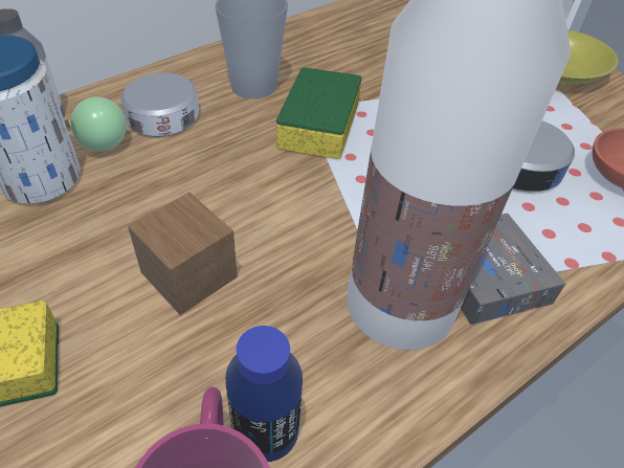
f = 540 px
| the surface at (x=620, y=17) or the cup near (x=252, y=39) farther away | The surface at (x=620, y=17). |
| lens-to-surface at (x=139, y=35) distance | 81 centimeters. |
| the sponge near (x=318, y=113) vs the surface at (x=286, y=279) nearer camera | The surface at (x=286, y=279). |
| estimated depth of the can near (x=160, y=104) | 58 centimeters. |
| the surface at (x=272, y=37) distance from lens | 59 centimeters. |
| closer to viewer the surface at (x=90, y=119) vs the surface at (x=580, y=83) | The surface at (x=90, y=119). |
